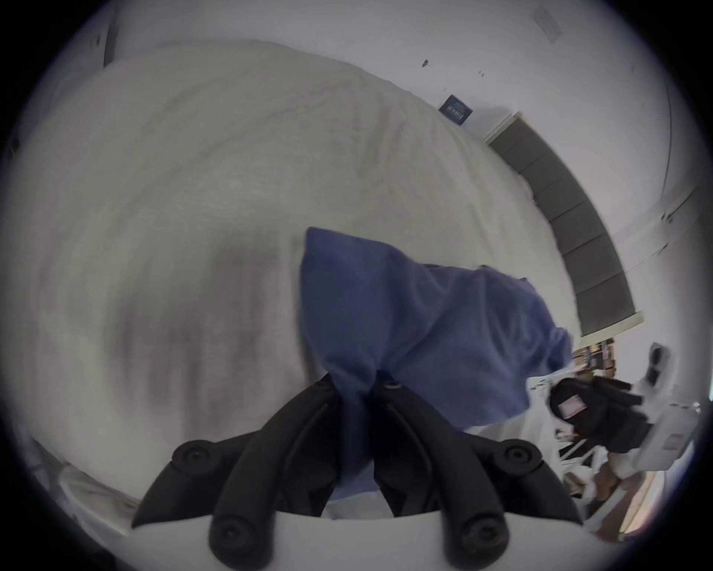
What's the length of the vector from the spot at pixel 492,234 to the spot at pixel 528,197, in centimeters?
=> Approx. 67.2 cm.
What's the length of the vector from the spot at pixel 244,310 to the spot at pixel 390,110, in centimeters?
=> Approx. 46.2 cm.
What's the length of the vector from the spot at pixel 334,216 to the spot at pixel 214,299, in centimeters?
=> Approx. 10.5 cm.
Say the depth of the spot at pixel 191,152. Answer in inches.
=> Approx. 4.6 in.
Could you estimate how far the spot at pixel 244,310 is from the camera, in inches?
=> Approx. 4.2 in.
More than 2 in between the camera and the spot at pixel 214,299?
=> Yes.
